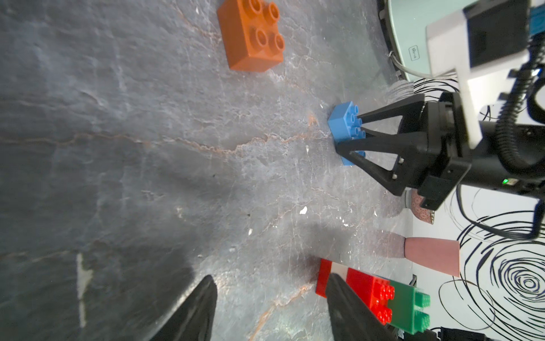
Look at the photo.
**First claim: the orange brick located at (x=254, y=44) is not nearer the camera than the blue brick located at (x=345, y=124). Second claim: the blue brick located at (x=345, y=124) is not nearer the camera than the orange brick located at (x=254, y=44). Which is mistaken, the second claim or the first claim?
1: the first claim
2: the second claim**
1

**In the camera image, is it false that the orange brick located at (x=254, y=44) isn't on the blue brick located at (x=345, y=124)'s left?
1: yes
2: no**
1

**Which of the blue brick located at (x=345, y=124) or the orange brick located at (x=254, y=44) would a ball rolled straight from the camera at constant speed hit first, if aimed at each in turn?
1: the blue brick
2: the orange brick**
2

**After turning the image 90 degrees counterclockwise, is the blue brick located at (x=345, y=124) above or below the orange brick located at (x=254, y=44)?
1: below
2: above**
2

